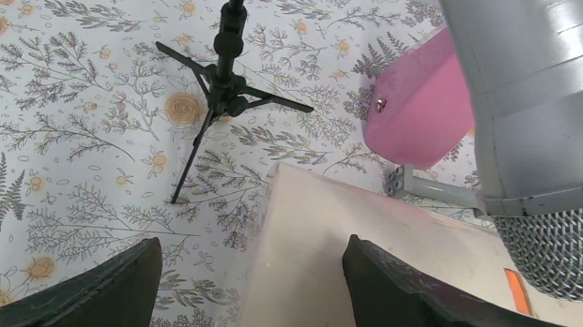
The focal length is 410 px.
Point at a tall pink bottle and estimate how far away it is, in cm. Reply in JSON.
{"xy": [421, 121], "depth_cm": 40.1}
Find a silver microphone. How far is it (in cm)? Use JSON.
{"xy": [559, 90], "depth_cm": 9.8}
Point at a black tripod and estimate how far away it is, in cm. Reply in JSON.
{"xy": [228, 88], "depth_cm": 36.9}
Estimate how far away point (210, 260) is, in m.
0.386
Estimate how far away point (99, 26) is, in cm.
44.9
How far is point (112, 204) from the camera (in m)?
0.386
